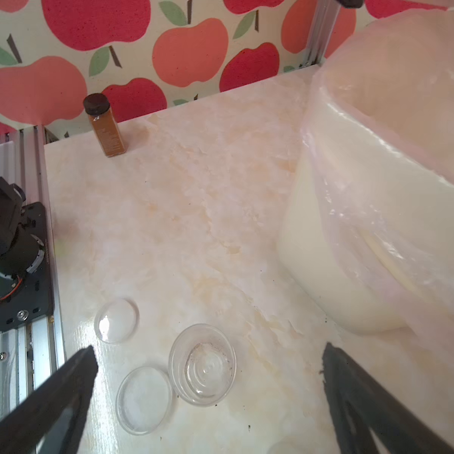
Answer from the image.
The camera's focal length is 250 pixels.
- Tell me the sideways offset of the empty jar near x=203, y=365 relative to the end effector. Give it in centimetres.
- Left by 0.8 centimetres
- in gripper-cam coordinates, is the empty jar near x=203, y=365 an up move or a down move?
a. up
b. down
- b. down
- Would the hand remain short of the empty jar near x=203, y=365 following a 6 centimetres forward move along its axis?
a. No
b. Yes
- b. Yes
